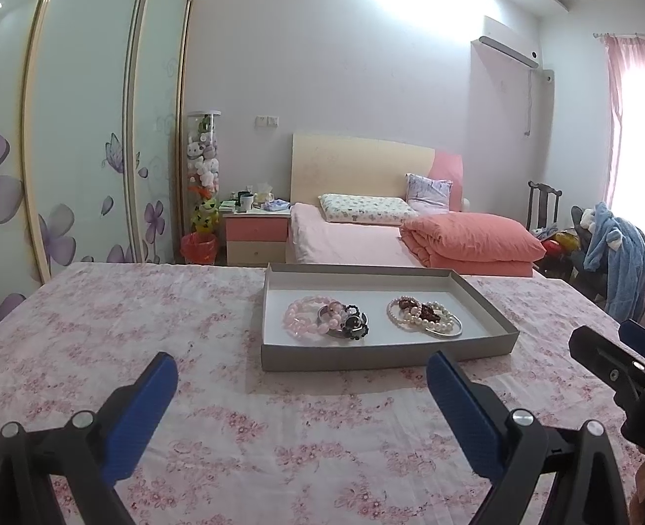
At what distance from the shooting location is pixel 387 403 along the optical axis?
0.889 ft

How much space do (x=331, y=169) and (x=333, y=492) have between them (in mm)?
2308

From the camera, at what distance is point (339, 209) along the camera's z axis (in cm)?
200.7

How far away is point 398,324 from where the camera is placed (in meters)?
0.405

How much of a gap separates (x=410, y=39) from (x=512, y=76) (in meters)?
1.206

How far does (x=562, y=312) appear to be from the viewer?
1.518 ft

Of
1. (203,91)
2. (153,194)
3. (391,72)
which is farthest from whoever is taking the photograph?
(391,72)

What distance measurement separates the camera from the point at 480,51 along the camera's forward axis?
209.7cm

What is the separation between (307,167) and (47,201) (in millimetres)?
1845

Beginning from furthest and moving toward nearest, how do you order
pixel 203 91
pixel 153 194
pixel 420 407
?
pixel 203 91 → pixel 153 194 → pixel 420 407

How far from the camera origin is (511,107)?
234.4 centimetres

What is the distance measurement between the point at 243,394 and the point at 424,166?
2.515 metres

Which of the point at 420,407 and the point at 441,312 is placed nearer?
the point at 420,407

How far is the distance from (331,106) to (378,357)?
229.9cm

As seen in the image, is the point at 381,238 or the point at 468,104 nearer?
the point at 381,238

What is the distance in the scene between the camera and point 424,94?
222.6cm

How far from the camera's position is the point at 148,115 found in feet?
4.768

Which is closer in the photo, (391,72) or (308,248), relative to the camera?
(308,248)

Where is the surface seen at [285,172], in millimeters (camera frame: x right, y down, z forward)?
(-286, -716, 2324)

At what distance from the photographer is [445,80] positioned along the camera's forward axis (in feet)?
7.198

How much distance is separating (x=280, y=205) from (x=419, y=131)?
4.433 ft

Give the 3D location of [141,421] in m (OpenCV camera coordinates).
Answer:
(-0.053, 0.047, 0.069)

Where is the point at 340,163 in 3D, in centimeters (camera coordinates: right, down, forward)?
(14.3, -77.4, 229.9)
